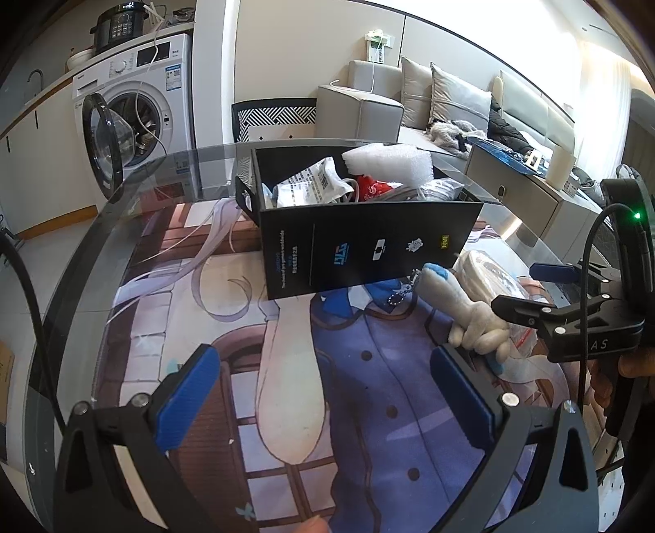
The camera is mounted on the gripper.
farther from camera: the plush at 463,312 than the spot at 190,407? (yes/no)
Yes
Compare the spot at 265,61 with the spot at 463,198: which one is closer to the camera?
The spot at 463,198
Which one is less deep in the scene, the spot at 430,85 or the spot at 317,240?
The spot at 317,240
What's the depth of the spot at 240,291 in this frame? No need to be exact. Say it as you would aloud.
One hundred eighty-three millimetres
